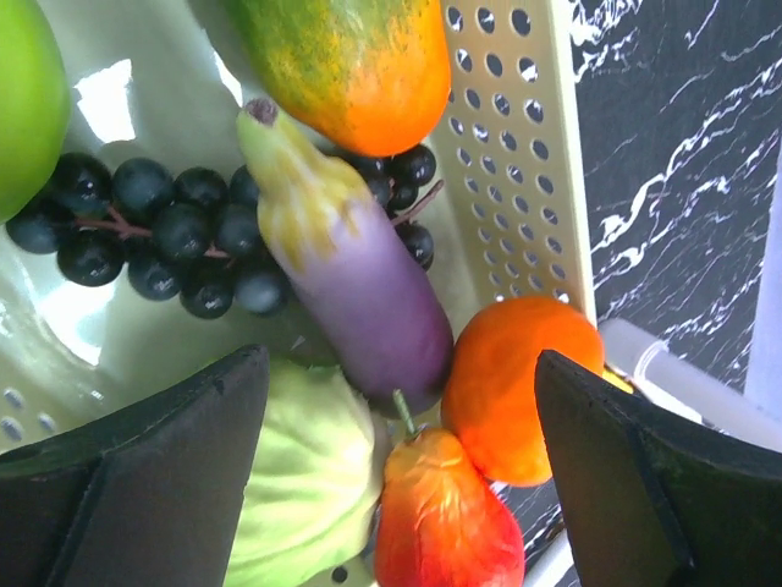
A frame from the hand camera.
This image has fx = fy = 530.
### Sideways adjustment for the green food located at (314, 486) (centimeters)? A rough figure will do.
Laterally, the green food located at (314, 486) lies away from the gripper tips by 3 cm left.

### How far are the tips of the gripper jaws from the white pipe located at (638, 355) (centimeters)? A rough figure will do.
The distance separating the white pipe located at (638, 355) from the fingertips is 27 cm.

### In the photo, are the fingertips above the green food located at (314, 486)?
Yes.

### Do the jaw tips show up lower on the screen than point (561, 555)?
No.

